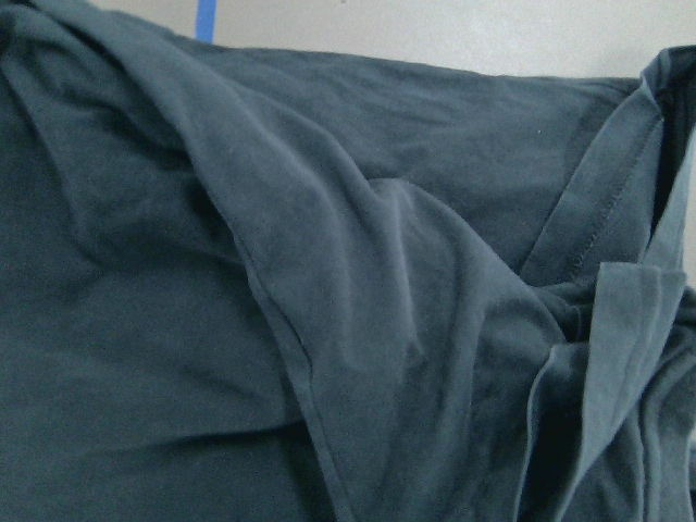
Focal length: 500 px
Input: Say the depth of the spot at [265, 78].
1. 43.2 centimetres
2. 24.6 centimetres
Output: 2
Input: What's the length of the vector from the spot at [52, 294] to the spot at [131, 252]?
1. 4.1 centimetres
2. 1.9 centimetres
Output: 1
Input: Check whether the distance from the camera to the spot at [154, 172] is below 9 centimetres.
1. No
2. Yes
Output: 1
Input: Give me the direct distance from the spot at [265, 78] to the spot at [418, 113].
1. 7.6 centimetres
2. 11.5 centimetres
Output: 1
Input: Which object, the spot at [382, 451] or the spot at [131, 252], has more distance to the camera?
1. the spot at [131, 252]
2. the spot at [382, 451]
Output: 1
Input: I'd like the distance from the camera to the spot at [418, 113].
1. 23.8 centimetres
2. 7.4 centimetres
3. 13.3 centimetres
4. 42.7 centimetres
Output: 1
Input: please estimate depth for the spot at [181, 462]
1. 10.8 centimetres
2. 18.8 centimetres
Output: 2
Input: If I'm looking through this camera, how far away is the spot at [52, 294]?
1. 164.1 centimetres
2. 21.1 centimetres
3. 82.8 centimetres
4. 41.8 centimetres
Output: 2
